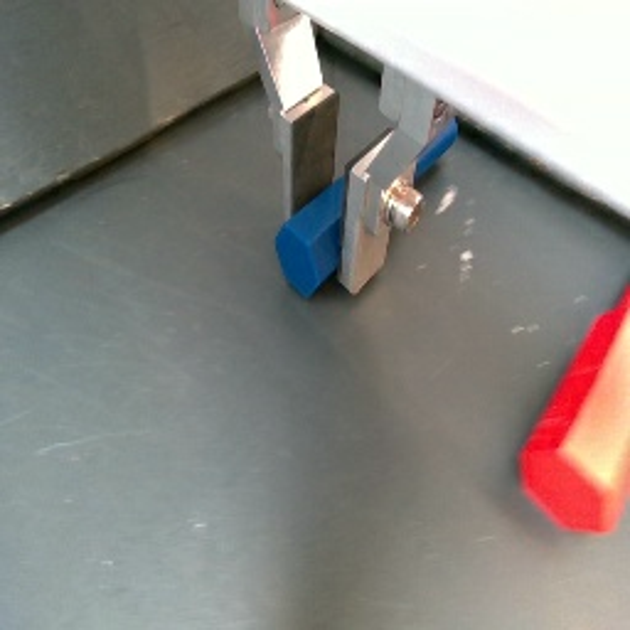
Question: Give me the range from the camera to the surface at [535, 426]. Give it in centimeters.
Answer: 12.2 cm.

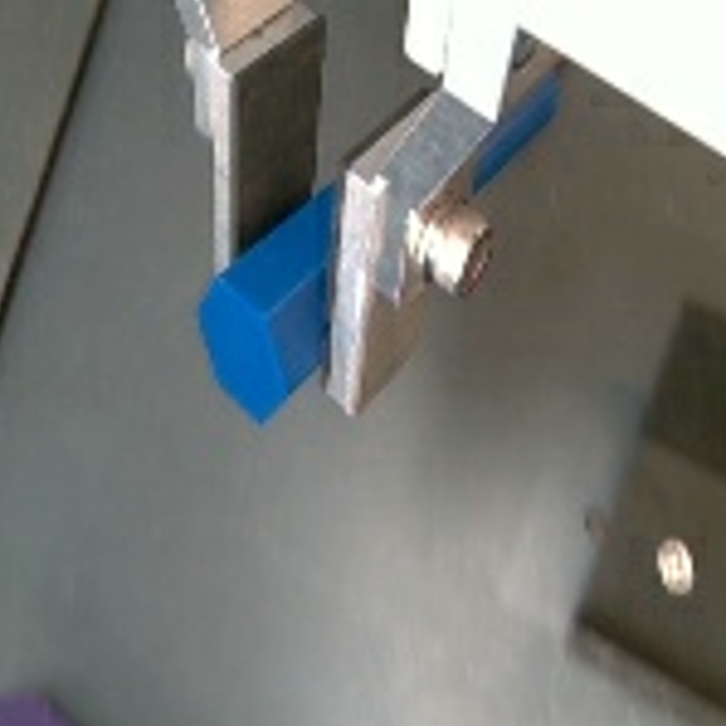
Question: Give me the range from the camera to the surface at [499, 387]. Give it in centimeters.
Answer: 29.1 cm.

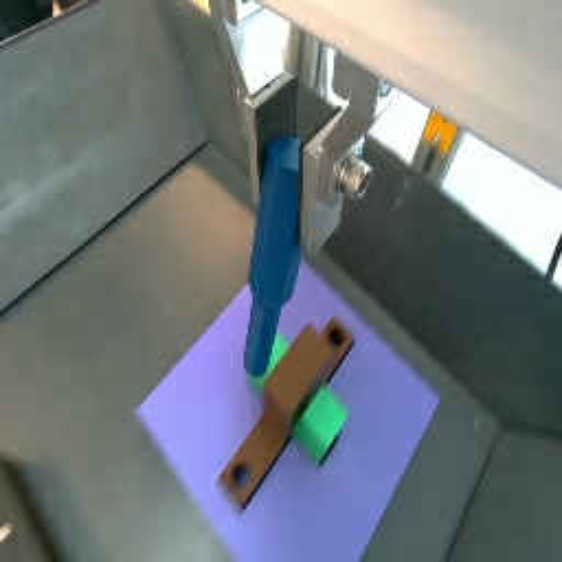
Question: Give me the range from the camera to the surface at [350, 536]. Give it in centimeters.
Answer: 31.4 cm.

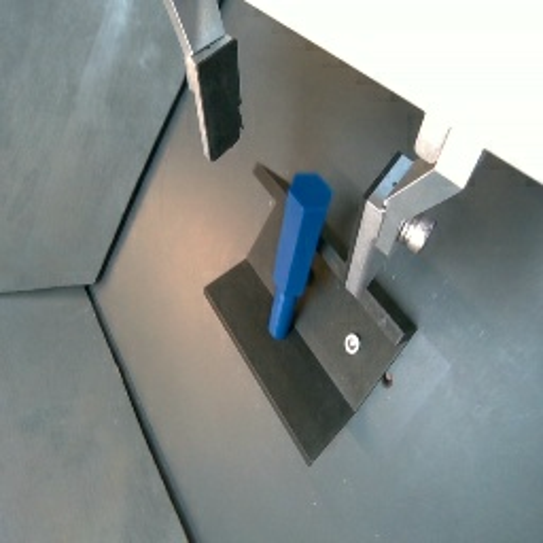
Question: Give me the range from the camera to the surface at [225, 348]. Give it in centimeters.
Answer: 28.5 cm.

